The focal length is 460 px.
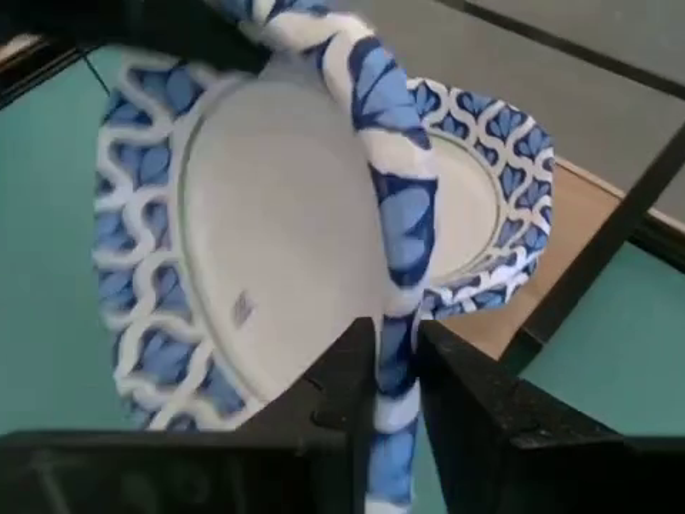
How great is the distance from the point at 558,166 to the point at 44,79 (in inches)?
22.79

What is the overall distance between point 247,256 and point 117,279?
2.11 inches

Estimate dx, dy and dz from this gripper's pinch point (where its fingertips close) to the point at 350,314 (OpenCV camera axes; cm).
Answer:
(-1.1, 0.0, 4.2)

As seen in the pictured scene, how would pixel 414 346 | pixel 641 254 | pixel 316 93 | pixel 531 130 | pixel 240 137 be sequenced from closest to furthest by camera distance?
1. pixel 414 346
2. pixel 316 93
3. pixel 240 137
4. pixel 531 130
5. pixel 641 254

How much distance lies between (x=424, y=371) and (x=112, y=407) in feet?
1.116

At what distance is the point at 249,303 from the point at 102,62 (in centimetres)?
51.5

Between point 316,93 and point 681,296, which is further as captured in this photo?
point 681,296

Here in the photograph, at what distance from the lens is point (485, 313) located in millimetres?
313

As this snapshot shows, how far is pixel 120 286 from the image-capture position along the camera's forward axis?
18.7cm

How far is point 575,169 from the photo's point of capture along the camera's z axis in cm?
36.4

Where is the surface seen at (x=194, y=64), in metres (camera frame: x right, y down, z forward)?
(-0.053, -0.068, 0.166)

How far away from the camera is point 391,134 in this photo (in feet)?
0.313

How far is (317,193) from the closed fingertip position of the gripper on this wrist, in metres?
0.068

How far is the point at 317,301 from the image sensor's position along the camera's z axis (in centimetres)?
16.3

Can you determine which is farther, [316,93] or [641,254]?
[641,254]

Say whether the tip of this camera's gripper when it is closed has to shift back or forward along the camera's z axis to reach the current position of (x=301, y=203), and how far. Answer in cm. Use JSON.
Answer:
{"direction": "forward", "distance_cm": 5.5}

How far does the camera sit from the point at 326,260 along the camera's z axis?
16.1 centimetres

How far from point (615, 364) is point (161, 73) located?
34.3 cm

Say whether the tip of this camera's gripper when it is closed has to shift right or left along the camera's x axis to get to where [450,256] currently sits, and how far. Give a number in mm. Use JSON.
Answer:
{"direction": "right", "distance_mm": 62}

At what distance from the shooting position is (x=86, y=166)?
48.2cm

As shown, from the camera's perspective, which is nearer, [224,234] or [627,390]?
[224,234]

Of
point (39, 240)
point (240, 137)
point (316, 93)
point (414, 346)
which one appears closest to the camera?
point (414, 346)

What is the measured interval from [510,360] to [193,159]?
0.529 ft

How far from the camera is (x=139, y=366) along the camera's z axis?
0.186m

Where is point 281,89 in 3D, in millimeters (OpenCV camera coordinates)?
(-20, -56, 154)

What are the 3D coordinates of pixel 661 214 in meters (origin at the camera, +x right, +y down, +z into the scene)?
(0.268, -0.035, 0.377)

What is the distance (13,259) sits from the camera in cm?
43.5
